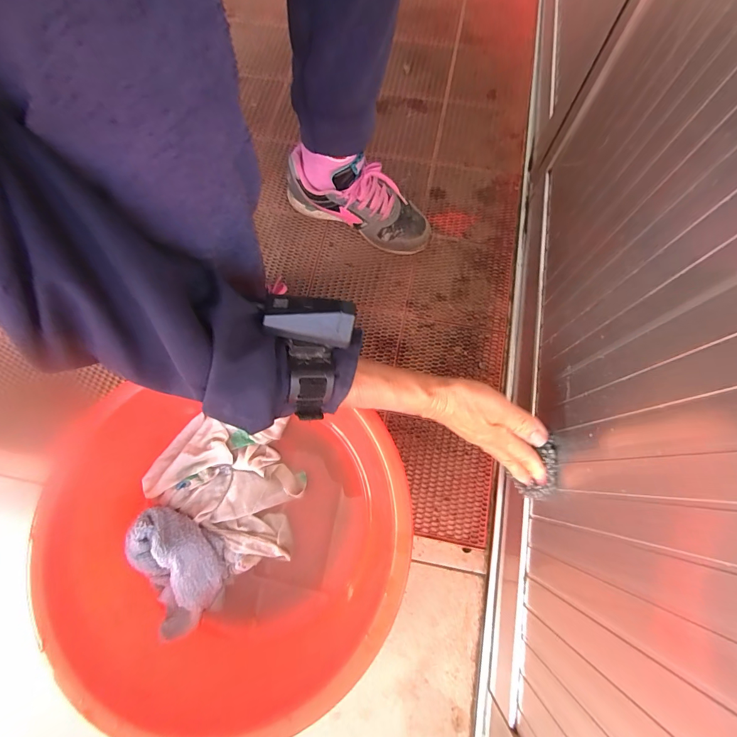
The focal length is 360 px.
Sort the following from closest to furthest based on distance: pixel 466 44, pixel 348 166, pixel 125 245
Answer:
pixel 125 245, pixel 348 166, pixel 466 44

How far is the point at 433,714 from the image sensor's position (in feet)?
1.333

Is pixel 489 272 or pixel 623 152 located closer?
pixel 623 152

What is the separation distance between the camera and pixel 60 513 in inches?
14.46

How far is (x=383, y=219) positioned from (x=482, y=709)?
61.8 cm

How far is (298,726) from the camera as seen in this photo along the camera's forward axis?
1.024 feet

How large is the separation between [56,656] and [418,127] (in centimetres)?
85.0

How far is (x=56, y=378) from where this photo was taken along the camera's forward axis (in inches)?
22.39

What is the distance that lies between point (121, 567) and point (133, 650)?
83 mm

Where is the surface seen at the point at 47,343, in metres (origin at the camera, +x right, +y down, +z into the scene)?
(-0.163, -0.013, 0.184)

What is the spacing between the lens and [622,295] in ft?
0.968

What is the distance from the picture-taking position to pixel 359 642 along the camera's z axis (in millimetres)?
332

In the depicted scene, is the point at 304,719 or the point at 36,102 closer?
the point at 36,102

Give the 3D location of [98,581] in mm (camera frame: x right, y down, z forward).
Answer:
(-287, 227, 384)

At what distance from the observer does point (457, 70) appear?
693mm

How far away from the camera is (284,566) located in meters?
0.433

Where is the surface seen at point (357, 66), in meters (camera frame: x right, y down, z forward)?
(-0.012, -0.316, 0.379)

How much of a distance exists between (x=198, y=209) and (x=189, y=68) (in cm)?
6.6

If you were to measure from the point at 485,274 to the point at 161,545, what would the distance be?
0.559m

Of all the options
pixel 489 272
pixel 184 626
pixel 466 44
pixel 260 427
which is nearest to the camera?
pixel 260 427

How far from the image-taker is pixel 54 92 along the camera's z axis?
12.4cm

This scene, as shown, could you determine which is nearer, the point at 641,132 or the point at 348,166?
the point at 641,132

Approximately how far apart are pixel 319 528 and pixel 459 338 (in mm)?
324
